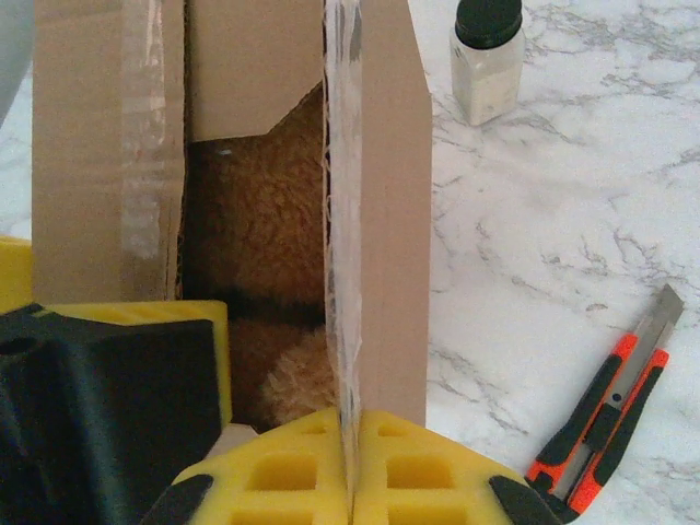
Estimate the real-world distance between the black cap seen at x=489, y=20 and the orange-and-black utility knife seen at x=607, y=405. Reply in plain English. Straight-line distance, the black cap seen at x=489, y=20 to the orange-and-black utility knife seen at x=607, y=405: 269 millimetres.
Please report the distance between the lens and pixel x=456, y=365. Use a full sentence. Pixel x=456, y=365 lies at roughly 333 millimetres from the camera.
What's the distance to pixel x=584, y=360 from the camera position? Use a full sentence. The range from the camera to pixel x=584, y=360 is 312 millimetres.
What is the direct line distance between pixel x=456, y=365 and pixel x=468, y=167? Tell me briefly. Straight-line distance, pixel x=456, y=365 to pixel x=468, y=167: 167 millimetres.
